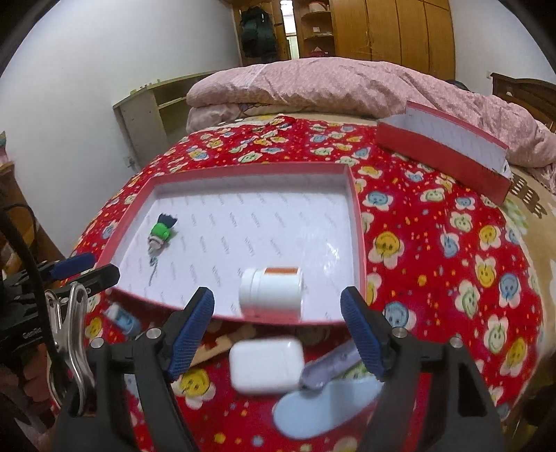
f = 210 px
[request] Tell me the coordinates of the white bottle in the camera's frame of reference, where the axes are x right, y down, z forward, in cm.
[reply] (-0.4, 4.0, 14.0)
